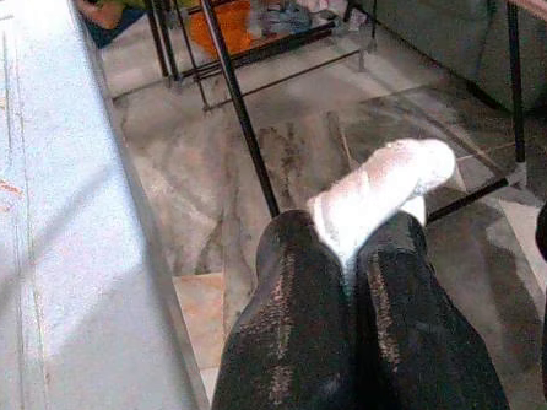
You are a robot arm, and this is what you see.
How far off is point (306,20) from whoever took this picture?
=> 144.4 cm
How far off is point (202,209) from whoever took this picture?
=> 110.3 cm
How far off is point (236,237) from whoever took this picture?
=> 104.3 cm
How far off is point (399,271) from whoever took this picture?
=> 7.0 cm
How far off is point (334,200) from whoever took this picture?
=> 8.6 cm
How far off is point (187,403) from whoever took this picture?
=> 12.5 cm
